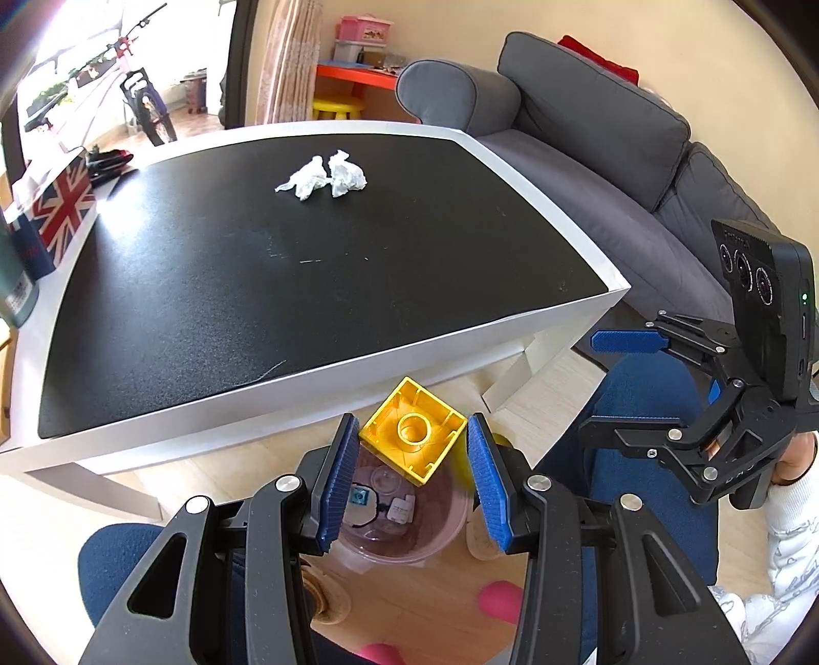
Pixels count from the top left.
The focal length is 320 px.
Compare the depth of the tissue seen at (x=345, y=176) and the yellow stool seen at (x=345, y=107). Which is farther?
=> the yellow stool
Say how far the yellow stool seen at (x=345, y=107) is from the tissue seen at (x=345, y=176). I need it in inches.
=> 48.4 inches
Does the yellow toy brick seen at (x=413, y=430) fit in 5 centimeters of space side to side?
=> yes
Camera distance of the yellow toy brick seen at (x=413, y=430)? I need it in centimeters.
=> 11.9 centimeters
